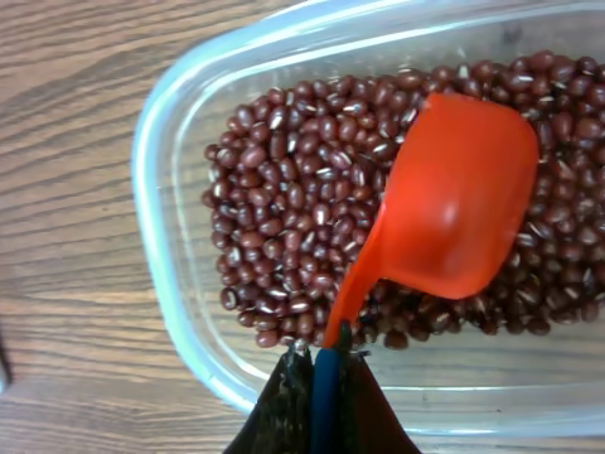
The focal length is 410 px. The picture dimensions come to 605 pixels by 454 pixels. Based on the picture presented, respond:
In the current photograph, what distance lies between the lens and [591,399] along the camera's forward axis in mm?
166

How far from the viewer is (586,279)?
13.0 centimetres

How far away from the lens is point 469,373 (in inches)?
7.10

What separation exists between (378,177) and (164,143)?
0.108 metres

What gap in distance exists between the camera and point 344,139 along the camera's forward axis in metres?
0.147

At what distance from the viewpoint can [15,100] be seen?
221 millimetres

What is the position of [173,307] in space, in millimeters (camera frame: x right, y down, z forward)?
(-67, 42, 218)

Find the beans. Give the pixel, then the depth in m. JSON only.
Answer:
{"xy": [288, 189], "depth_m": 0.157}

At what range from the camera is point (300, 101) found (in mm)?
154

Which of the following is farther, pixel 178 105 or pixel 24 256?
pixel 24 256

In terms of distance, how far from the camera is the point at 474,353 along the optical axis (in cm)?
17.8

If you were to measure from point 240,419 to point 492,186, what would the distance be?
182mm

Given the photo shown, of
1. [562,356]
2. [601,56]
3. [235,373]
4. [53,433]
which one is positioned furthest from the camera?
[53,433]

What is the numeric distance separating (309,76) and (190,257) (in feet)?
0.347

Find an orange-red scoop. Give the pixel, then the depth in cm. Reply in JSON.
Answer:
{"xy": [458, 201], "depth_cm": 11.3}

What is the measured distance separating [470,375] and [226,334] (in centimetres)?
12.1

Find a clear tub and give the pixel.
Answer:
[174, 126]

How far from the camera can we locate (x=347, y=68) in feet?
0.548

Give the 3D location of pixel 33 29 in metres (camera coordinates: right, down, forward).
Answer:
(-0.131, -0.097, 0.209)
